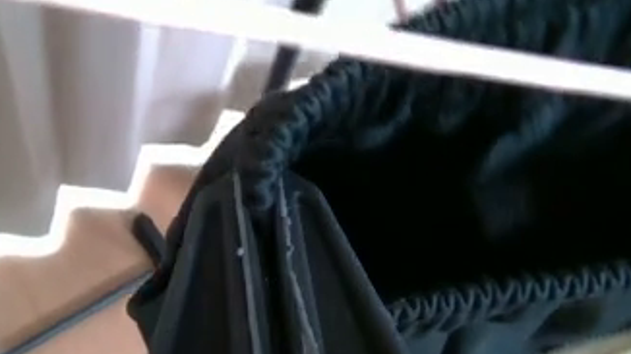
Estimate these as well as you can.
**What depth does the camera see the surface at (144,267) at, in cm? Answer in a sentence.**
The surface at (144,267) lies at roughly 119.5 cm from the camera.

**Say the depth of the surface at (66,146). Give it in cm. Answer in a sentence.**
Seen from the camera, the surface at (66,146) lies at a depth of 107.0 cm.

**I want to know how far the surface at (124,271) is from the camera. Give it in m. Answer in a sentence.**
The estimated depth of the surface at (124,271) from the camera is 1.182 m.

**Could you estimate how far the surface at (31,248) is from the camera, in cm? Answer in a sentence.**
Relative to the camera, the surface at (31,248) sits at a depth of 113.8 cm.

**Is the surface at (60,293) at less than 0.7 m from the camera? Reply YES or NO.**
NO

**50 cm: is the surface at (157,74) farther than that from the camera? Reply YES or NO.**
YES

